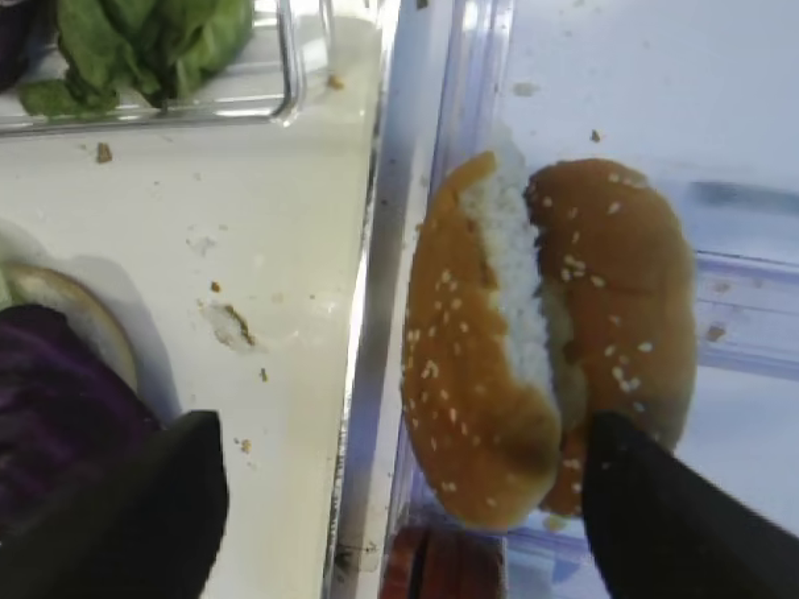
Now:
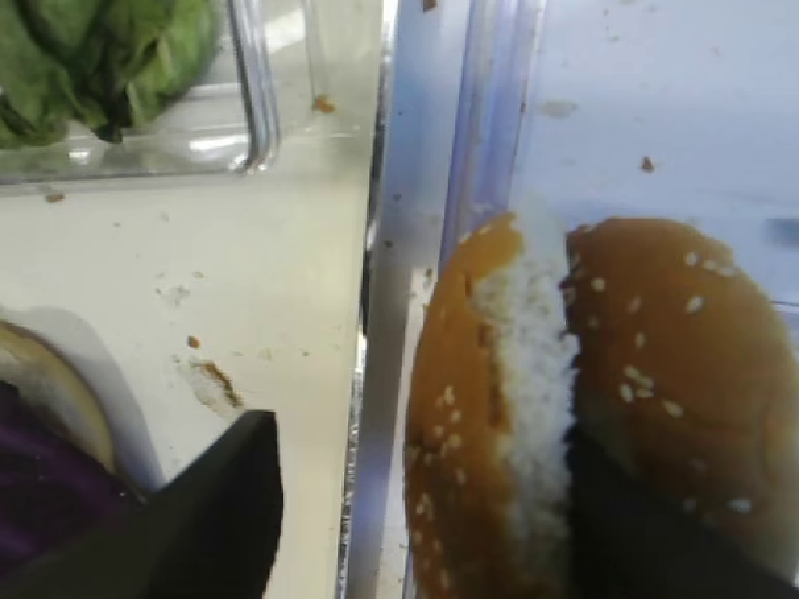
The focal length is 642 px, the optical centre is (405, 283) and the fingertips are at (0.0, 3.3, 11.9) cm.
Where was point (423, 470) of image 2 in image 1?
[427, 342]
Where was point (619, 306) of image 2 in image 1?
[562, 215]
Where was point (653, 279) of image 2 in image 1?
[586, 194]
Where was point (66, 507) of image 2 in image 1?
[100, 422]
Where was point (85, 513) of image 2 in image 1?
[115, 429]
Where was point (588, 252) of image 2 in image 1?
[540, 182]
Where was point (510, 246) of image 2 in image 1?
[486, 166]
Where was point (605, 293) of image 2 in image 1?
[552, 207]
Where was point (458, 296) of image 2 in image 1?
[447, 207]
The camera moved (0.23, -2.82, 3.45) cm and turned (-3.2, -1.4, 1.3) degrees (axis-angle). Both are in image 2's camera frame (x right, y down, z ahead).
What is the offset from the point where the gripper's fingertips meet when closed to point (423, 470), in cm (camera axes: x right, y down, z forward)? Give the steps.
Match in image 1: (427, 342)
Lens distortion: small
With the camera's turn undone = (427, 342) rotated by (3.2, 1.4, -1.3) degrees = (444, 305)
Shift in y = 305 − 470 = -165 px
Pixels from centre = 305 − 283 = 22 px
Depth = (focal length × move down − pixels from centre × move ahead) / shift = (642 × (-2.82) − 22 × 3.45) / (-165) = (-1810.44 − 75.9) / (-165) = -1886.34 / (-165) = 11.4 cm
Right of the camera = (x − centre x) × depth / focal length = (423 − 405) × 11.4 / 642 = 0.3 cm
Down from the camera = (y − centre y) × depth / focal length = (470 − 283) × 11.4 / 642 = 3.3 cm
From the fingertips = (right, down, depth) − fingertips = (0.3, 3.3, 11.4) − (0.0, 3.3, 11.9) = (0.3, 0.0, -0.5) cm
Between the fingers? yes
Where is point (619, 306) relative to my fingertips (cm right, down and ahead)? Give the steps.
Match in image 1: (562, 215)
Lens distortion: small
With the camera's turn undone = (562, 215) rotated by (3.2, 1.4, -1.3) degrees = (578, 174)
Shift in y = 174 − 306 = -132 px
Pixels from centre = 174 − 283 = -109 px
Depth = (focal length × move down − pixels from centre × move ahead) / shift = (642 × (-2.82) − (-109) × 3.45) / (-132) = (-1810.44 − (-376.05)) / (-132) = -1434.39 / (-132) = 10.9 cm
Right of the camera = (x − centre x) × depth / focal length = (619 − 405) × 10.9 / 642 = 3.6 cm
Down from the camera = (y − centre y) × depth / focal length = (306 − 283) × 10.9 / 642 = 0.4 cm
From the fingertips = (right, down, depth) − fingertips = (3.6, 0.4, 10.9) − (0.0, 3.3, 11.9) = (3.6, -2.9, -1.0) cm
Between the fingers? no
